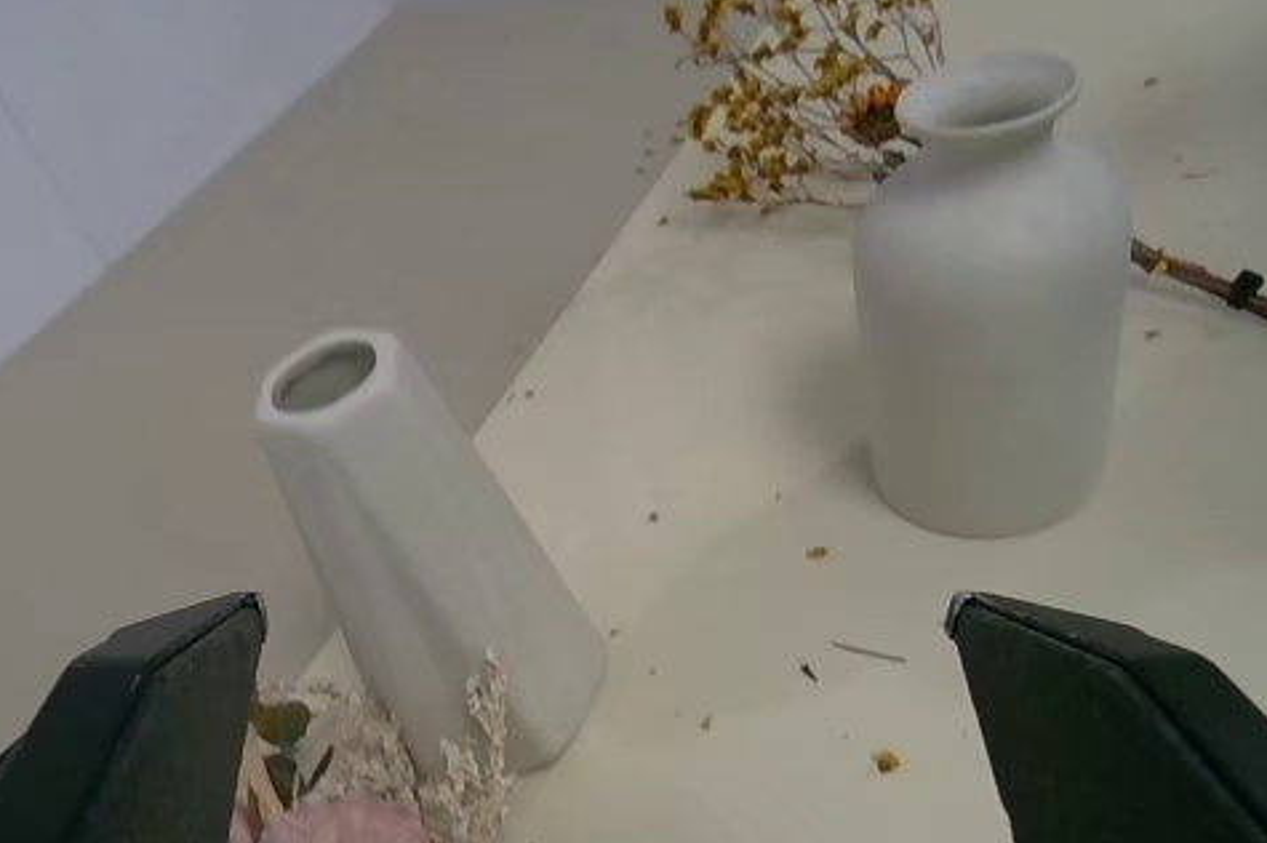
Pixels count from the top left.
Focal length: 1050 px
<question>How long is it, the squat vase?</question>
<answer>It's about 14.7 centimetres long.</answer>
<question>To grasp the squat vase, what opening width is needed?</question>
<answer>7.2 centimetres</answer>
